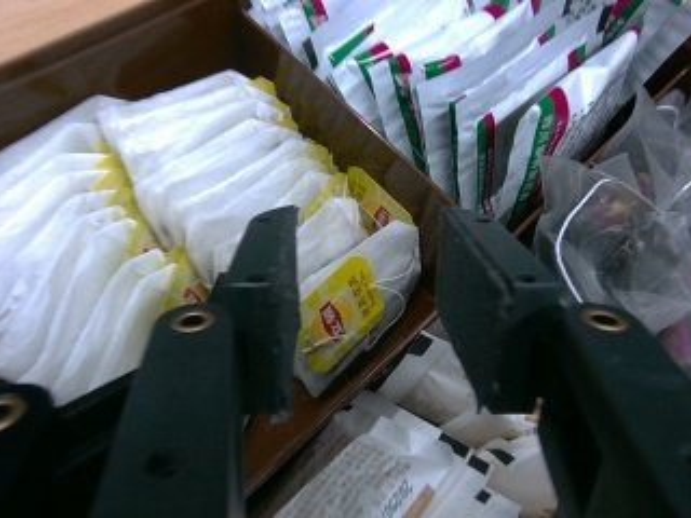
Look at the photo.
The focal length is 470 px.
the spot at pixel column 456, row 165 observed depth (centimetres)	15
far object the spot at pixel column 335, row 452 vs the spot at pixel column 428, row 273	spot at pixel column 428, row 273
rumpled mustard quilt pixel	Not in this picture
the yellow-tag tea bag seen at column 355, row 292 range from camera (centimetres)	14
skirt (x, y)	Skirt not visible
